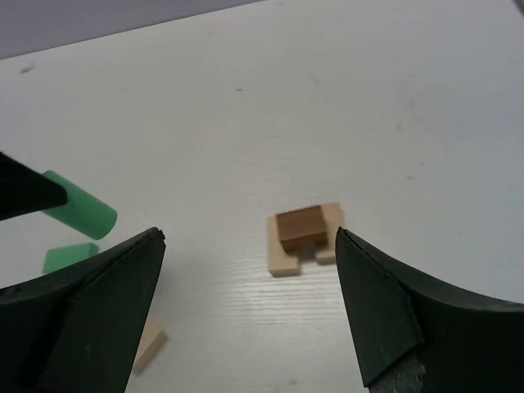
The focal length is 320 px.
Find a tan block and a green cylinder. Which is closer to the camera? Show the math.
Tan block: pixel (324, 255), depth ~ 30.7 cm
Green cylinder: pixel (84, 212), depth ~ 24.9 cm
Comparison: 24.9 < 30.7
Answer: green cylinder
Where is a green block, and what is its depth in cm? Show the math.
Location: (59, 258)
Endpoints: (44, 263), (94, 244)
Apparent span = sqrt((94 - 44)**2 + (263 - 244)**2) = 53 px
Real span ~ 6.3 cm
Depth = focal length * real span / apparent span = 320 * 6.3 / 53 = 38.0 cm
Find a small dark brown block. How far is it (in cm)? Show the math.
Location: (303, 225)
Endpoints: (278, 234), (325, 224)
Apparent span = sqrt((325 - 278)**2 + (234 - 224)**2) = 48 px
Real span ~ 4.4 cm
Depth = focal length * real span / apparent span = 320 * 4.4 / 48 = 29.3 cm
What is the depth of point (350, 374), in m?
0.27
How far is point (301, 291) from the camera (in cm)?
30.9
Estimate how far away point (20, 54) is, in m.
0.68
